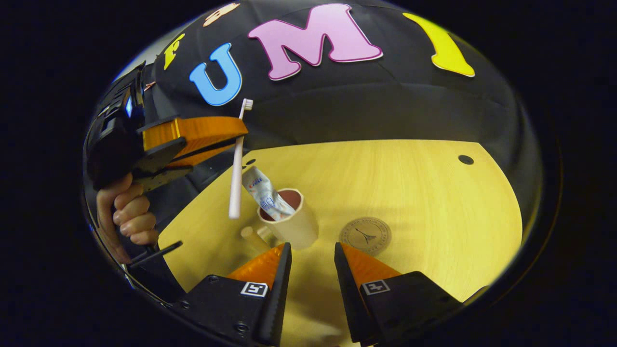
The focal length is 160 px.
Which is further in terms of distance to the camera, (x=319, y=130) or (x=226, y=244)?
(x=319, y=130)

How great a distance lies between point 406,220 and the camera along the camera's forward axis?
22.9 centimetres

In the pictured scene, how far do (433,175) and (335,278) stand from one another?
330mm

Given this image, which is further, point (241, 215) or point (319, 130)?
point (319, 130)

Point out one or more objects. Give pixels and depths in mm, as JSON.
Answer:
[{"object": "toothpaste", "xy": [263, 194], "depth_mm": 199}, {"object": "cup", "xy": [290, 222], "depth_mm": 203}, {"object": "coaster", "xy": [365, 236], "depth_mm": 235}]

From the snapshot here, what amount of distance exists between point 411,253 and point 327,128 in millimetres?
514

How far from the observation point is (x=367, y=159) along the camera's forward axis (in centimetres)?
43.2

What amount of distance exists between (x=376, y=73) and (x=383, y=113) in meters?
0.15

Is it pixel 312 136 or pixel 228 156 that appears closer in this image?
pixel 312 136

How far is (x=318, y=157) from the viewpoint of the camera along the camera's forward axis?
528 millimetres

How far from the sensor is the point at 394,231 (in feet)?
0.73

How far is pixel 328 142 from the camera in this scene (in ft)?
1.99

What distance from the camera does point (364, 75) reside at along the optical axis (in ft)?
1.09

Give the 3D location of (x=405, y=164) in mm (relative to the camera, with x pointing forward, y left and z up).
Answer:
(355, -257, 39)

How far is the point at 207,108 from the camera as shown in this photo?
1.908 ft

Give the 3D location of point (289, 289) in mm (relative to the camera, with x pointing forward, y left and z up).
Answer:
(184, 31, -201)

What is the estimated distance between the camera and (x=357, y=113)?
450mm

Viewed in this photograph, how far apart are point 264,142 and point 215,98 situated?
353mm
